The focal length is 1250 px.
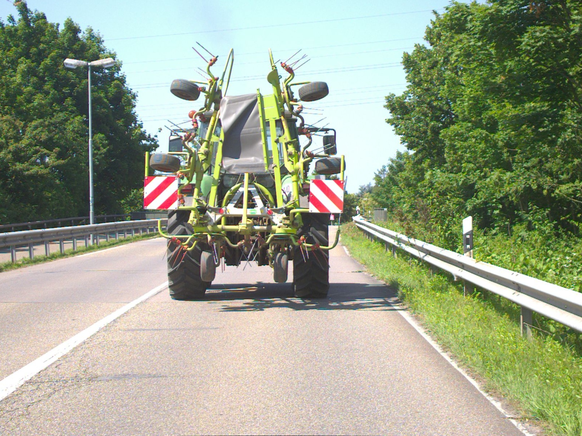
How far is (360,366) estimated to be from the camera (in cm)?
1108

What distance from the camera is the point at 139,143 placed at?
68412mm

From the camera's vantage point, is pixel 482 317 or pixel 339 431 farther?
pixel 482 317

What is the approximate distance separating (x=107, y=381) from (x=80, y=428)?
196 cm

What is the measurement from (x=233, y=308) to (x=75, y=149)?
149 ft

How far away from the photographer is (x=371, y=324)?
14.6 meters

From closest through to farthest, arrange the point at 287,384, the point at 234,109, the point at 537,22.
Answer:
1. the point at 287,384
2. the point at 234,109
3. the point at 537,22

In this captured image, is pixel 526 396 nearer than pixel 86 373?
Yes

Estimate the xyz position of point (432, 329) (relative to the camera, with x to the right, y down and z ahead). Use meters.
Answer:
(1.58, 1.23, 13.92)

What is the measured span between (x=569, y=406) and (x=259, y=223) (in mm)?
8446

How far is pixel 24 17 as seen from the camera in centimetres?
6543

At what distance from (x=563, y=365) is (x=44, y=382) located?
13.8ft

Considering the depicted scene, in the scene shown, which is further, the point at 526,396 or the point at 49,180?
the point at 49,180

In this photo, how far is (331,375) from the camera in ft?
34.2

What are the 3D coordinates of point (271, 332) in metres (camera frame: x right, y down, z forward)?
(-0.21, 1.25, 13.70)

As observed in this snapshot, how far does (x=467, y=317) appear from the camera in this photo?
44.9 ft

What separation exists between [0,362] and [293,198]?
18.6ft

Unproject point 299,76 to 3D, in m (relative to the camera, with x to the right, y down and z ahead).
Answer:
(0.11, -1.84, 16.22)

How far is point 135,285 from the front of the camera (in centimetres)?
2169

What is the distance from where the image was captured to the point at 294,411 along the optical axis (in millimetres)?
8686

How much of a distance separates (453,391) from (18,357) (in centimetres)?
426

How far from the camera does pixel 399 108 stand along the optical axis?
4799cm

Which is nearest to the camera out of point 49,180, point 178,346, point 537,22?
point 178,346
